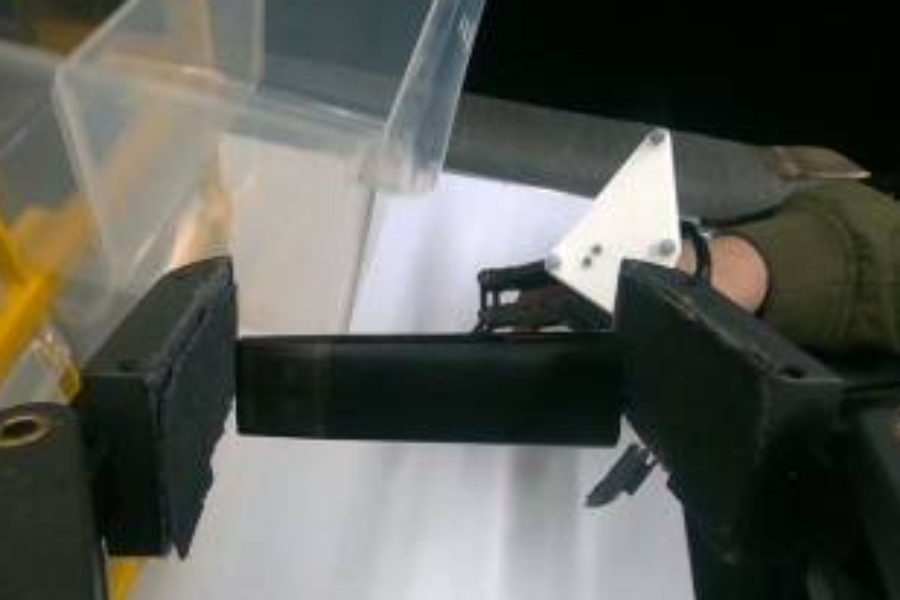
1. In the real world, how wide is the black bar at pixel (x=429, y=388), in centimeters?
The span of the black bar at pixel (x=429, y=388) from edge to edge is 1.4 cm.
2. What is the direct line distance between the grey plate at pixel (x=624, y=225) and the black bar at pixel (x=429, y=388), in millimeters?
As the crow flies, the grey plate at pixel (x=624, y=225) to the black bar at pixel (x=429, y=388) is 236 mm.
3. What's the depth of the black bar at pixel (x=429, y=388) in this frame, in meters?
The black bar at pixel (x=429, y=388) has a depth from the camera of 0.082 m.
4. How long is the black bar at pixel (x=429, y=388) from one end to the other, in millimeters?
The actual length of the black bar at pixel (x=429, y=388) is close to 51 mm.
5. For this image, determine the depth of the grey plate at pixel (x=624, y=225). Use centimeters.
The camera sees the grey plate at pixel (x=624, y=225) at a depth of 28.8 cm.
